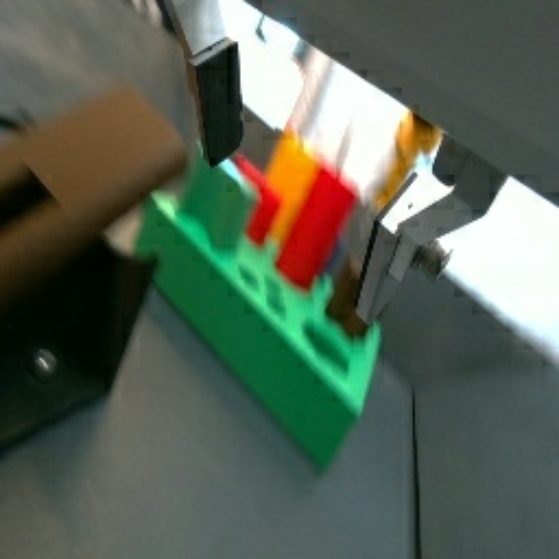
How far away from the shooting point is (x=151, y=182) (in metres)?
0.20

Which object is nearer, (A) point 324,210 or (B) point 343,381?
(B) point 343,381

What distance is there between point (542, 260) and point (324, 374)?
1.423ft

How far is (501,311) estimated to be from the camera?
518 millimetres

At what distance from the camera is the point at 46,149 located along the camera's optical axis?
18.1 cm

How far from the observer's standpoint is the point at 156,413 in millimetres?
213

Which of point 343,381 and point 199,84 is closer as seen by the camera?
point 199,84

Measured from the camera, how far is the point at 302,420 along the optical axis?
271 millimetres

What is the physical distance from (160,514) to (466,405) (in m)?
0.40

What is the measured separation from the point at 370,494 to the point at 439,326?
31.3 cm

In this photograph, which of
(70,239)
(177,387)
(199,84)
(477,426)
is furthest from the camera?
(477,426)

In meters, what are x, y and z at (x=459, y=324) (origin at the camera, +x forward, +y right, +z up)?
(0.519, 0.286, -0.052)

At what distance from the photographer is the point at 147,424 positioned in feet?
0.67

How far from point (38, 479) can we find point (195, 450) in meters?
0.08

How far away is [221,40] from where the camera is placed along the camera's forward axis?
143 mm

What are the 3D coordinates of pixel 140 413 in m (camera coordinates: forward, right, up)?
(0.206, -0.080, -0.061)

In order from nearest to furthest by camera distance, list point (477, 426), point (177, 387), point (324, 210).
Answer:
point (177, 387) < point (324, 210) < point (477, 426)

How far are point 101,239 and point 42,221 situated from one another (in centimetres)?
3.1

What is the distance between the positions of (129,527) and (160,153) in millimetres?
149

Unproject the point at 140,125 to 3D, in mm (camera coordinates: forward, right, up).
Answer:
(207, -81, 70)

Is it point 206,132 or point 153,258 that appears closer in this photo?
point 206,132

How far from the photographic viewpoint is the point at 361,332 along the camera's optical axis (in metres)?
0.36

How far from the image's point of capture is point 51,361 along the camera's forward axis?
177 mm
